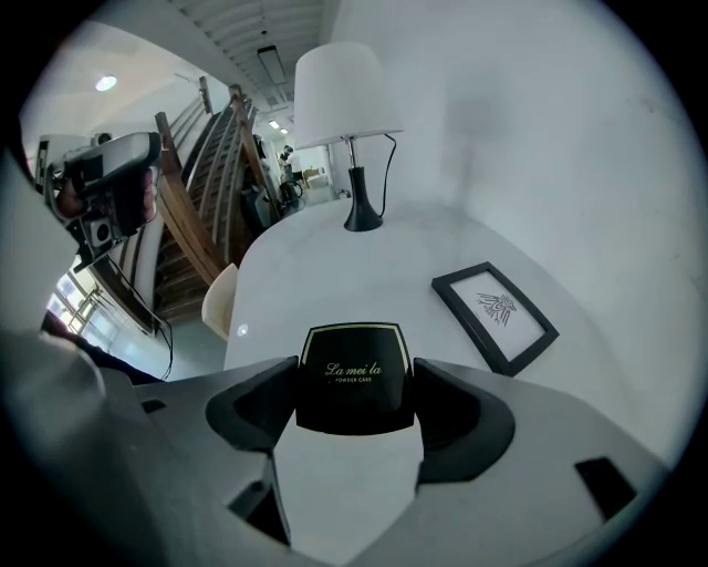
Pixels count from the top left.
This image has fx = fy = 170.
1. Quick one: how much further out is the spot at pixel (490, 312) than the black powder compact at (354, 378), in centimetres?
7.8
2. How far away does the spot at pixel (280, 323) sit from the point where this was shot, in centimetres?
22.0
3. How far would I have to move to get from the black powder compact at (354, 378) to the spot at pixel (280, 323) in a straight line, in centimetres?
16.5
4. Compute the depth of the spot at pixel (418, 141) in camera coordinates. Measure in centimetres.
44.8
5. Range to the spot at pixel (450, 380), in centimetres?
6.6
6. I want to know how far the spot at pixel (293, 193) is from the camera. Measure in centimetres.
349.2
